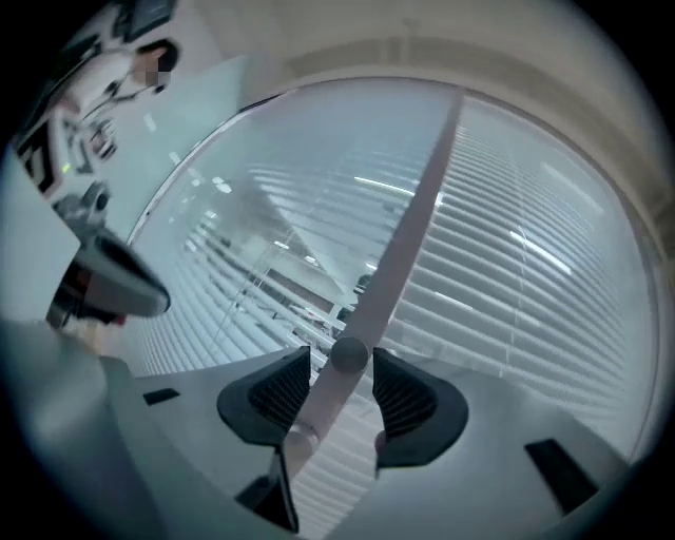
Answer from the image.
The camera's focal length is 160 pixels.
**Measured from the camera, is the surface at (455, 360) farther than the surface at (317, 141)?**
nope

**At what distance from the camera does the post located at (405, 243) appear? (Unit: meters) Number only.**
0.157

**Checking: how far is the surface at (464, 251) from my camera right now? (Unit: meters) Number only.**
0.152

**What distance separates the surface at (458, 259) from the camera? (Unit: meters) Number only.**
0.150

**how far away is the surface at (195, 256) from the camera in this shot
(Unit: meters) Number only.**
0.273

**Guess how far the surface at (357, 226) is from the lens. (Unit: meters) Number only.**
0.204

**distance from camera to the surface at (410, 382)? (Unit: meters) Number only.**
0.061

